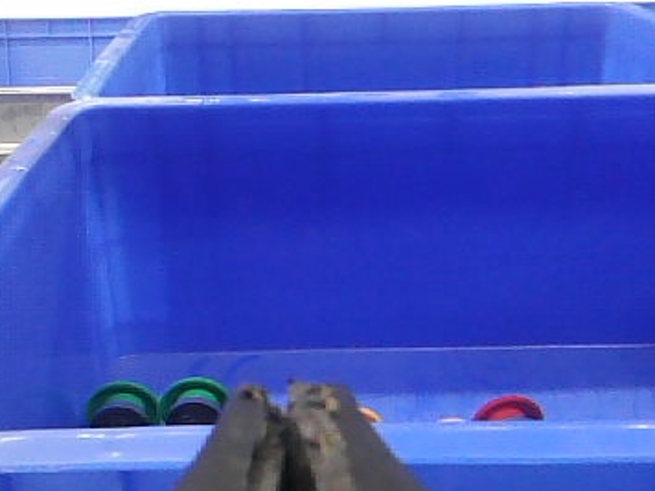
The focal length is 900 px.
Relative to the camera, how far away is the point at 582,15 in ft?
2.66

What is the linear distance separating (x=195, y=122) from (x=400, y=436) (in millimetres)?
312

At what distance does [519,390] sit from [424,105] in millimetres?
170

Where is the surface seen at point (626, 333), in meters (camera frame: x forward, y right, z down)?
(0.559, 0.181, 0.053)

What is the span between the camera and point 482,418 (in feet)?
1.48

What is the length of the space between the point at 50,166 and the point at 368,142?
0.17m

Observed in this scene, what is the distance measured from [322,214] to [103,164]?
0.415 feet

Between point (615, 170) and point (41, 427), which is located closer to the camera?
point (41, 427)

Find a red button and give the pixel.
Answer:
[508,409]

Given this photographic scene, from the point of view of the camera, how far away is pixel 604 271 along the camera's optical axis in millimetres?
541

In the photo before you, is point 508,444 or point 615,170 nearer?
point 508,444

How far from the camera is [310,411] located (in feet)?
0.35

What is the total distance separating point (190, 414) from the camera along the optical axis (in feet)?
1.46

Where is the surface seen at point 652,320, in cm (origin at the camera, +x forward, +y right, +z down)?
(55.7, 19.5, 4.5)

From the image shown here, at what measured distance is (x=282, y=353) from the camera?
21.62 inches

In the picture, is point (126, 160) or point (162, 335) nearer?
point (126, 160)

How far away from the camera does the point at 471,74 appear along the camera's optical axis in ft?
2.70

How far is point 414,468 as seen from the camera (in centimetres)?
21.3
